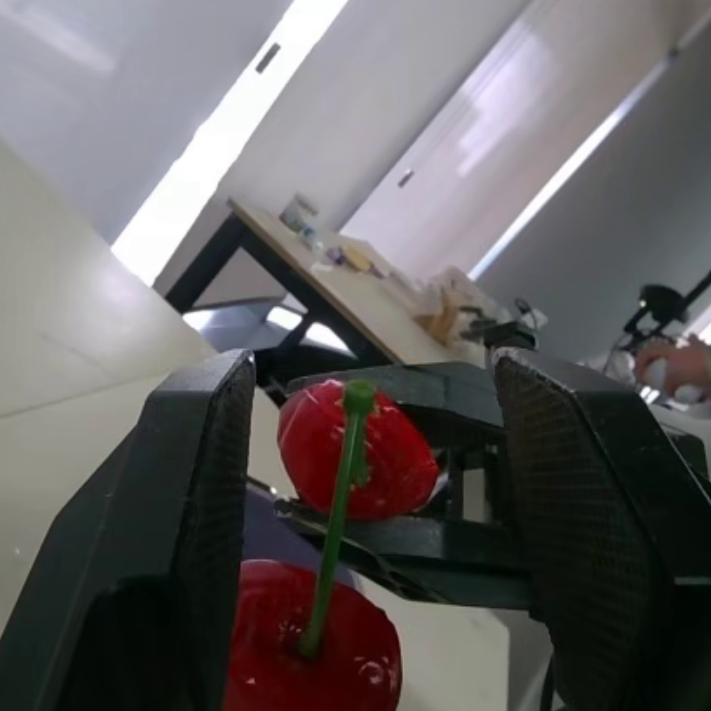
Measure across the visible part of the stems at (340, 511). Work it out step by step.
True span: about 4.1 cm
Edge pixels: (314, 657), (365, 381)
Span in the image = sqrt((365 - 314)^2 + (657 - 381)^2) = 281 px
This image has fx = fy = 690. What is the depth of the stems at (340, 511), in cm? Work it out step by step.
Depth = focal length * true span / span in the image = 690 * 4.1 / 281 = 10.1 cm
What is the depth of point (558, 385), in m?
0.079
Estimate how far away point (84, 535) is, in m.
0.063
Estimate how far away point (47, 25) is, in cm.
89.8
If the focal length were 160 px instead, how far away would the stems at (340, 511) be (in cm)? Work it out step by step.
Depth = focal length * true span / span in the image = 160 * 4.1 / 281 = 2.3 cm
